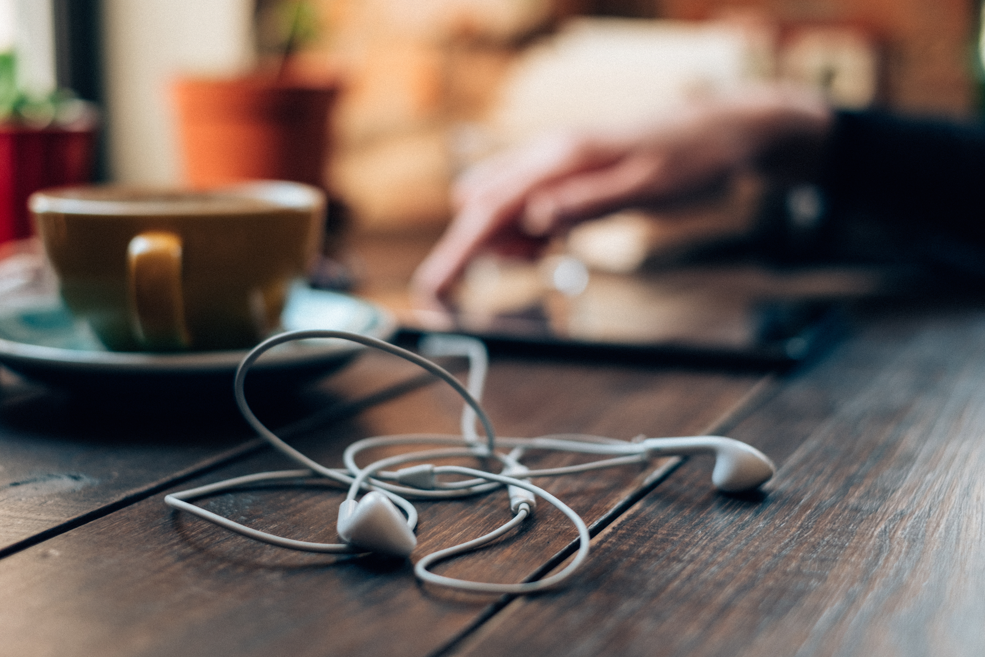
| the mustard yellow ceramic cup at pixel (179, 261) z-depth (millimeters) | 476 |
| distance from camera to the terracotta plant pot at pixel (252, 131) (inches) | 33.3 |
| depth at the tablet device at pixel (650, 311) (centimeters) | 66.3 |
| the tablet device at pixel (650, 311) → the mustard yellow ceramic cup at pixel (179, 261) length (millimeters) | 259 |
